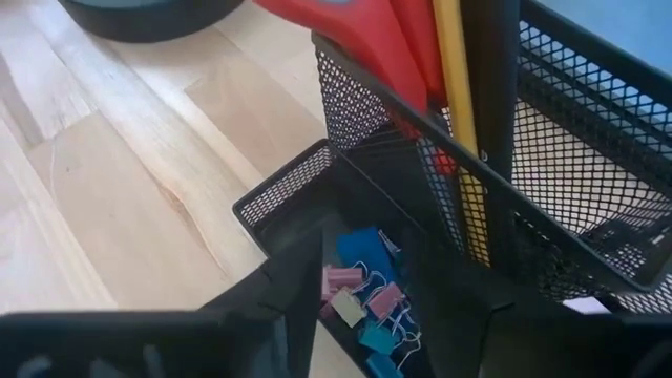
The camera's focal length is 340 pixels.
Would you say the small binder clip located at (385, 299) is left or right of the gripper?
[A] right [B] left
A
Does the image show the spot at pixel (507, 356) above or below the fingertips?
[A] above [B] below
B
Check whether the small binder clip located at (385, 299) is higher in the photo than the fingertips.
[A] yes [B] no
B
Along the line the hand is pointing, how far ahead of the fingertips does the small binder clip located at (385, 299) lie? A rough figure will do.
0.03 m
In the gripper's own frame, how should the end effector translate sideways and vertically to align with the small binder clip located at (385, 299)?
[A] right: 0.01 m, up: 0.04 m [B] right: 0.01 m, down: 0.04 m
B
